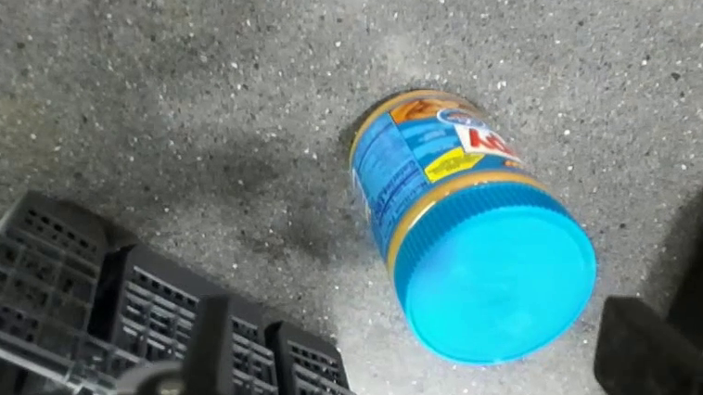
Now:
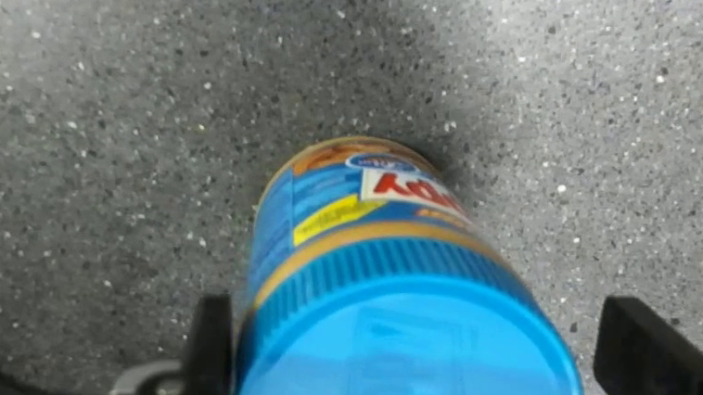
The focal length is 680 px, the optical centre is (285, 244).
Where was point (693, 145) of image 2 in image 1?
[656, 108]
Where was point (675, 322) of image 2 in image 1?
[624, 227]
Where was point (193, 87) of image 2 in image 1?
[327, 44]
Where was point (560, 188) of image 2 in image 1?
[566, 132]
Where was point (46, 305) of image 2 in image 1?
[192, 196]
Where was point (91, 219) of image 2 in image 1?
[236, 134]
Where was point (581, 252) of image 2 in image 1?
[572, 176]
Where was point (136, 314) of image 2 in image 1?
[257, 205]
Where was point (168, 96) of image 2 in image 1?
[308, 49]
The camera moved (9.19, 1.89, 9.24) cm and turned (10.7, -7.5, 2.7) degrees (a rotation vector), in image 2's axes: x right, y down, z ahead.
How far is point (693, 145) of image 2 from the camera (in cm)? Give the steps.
Same point in image 1: (656, 108)
Lens distortion: small
Without the rotation = (656, 108) rotated by (-10.7, 7.5, -2.7) degrees = (766, 211)
Shift in x = 766 − 693 = 73 px
Pixels from centre = 766 − 285 = 481 px
Depth = (focal length × move right − pixels from centre × move ahead) ÷ shift = (680 × 9.19 − 481 × 9.24) ÷ 73 = (6249.2 − 4444.44) ÷ 73 = 1804.76 ÷ 73 = 24.7 cm
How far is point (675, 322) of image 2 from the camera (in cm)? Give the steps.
Same point in image 1: (624, 227)
Lens distortion: small
Without the rotation = (624, 227) rotated by (-10.7, 7.5, -2.7) degrees = (750, 339)
Shift in x = 750 − 675 = 75 px
Pixels from centre = 750 − 285 = 465 px
Depth = (focal length × move right − pixels from centre × move ahead) ÷ shift = (680 × 9.19 − 465 × 9.24) ÷ 75 = (6249.2 − 4296.6) ÷ 75 = 1952.6 ÷ 75 = 26.0 cm
